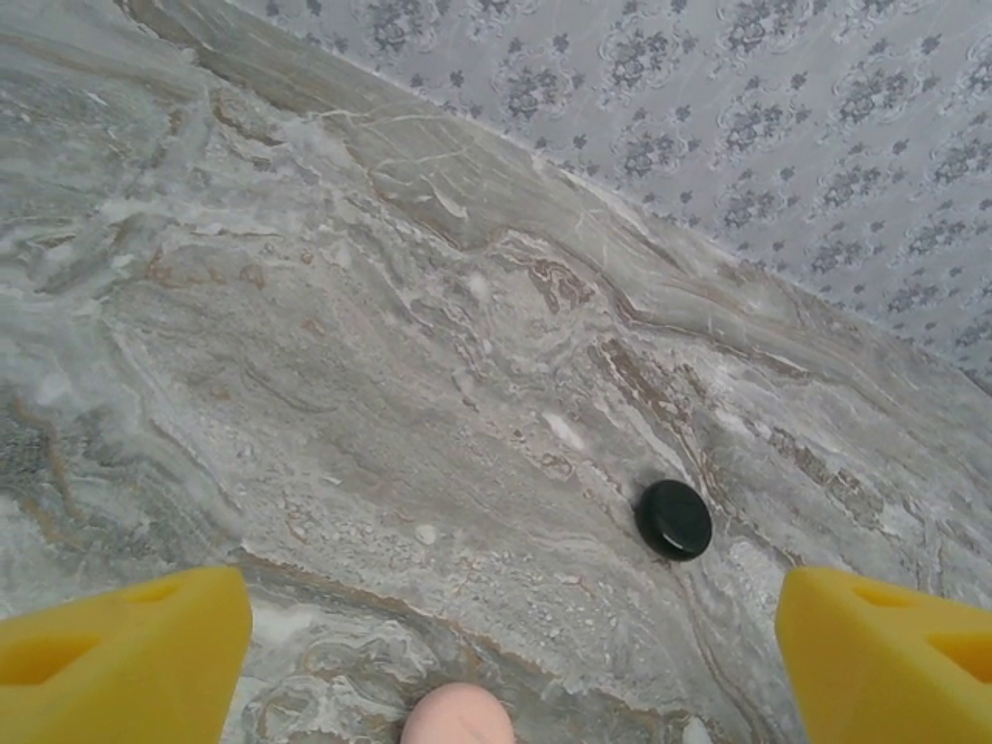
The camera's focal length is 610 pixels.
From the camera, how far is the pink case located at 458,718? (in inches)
About 9.8 in.
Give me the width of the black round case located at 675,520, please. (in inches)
About 2.0 in.
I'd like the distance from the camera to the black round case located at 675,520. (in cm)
About 35.7 cm.
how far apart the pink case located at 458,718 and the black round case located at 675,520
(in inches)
About 6.7 in.
